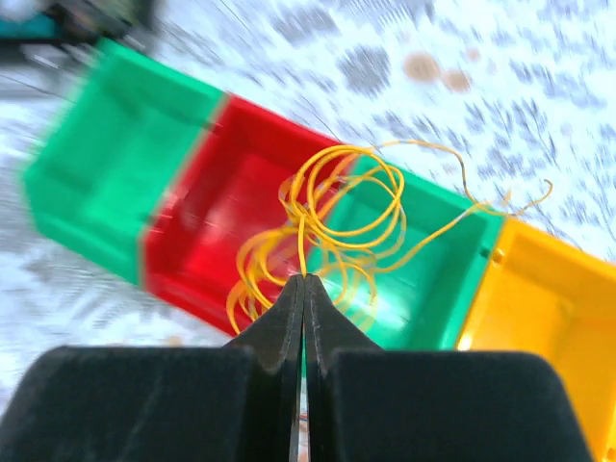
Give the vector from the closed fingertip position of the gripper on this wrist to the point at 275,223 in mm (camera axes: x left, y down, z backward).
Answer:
(30, -30, -218)

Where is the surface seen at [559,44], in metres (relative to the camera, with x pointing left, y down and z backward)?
(-0.271, -0.205, -0.403)

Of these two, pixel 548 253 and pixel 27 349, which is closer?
pixel 548 253

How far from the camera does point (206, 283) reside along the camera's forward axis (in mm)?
353

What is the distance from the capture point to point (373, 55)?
408 mm

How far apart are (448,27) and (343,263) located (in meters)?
0.289

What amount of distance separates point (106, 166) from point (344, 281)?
0.263 meters

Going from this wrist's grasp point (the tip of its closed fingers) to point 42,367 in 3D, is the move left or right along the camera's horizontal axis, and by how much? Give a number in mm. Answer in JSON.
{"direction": "left", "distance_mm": 23}

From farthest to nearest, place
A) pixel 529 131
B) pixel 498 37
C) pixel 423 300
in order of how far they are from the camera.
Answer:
pixel 498 37 → pixel 529 131 → pixel 423 300

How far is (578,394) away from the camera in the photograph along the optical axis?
0.284m

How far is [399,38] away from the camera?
411 millimetres

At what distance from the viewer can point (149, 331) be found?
0.350 metres

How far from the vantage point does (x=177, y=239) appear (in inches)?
12.76

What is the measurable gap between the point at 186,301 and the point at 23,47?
0.320 meters

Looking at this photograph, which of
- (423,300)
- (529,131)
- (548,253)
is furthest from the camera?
(529,131)

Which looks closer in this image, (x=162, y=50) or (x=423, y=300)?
(x=423, y=300)

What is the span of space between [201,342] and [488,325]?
0.855ft

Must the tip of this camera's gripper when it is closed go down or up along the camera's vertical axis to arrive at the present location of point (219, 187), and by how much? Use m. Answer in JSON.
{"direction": "up", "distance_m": 0.064}

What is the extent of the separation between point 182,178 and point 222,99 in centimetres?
7.4

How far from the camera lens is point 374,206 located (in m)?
0.359

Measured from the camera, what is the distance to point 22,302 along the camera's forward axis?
360mm

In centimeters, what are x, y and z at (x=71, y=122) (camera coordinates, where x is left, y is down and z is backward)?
(20.1, -9.6, -31.8)

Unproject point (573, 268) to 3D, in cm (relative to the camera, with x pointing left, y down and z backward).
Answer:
(-20.0, 2.5, -28.2)

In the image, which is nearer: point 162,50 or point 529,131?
point 529,131

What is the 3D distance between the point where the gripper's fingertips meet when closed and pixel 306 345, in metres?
0.065

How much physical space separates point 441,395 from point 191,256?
1.149 ft

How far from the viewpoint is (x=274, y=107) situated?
15.66 inches
